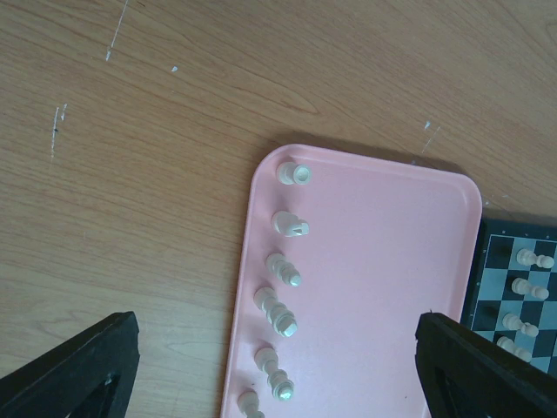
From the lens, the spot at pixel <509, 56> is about 31.4 cm away.
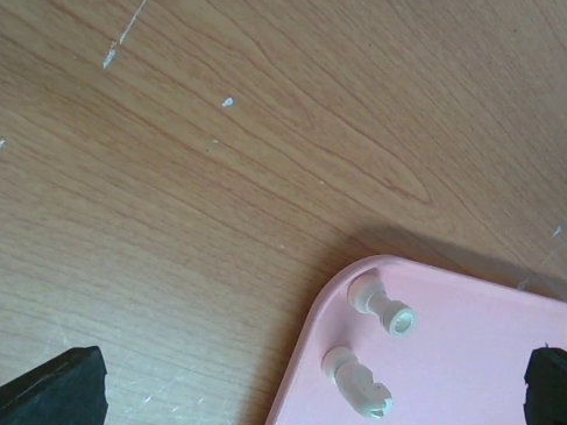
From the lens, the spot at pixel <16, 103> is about 13.9 cm away.
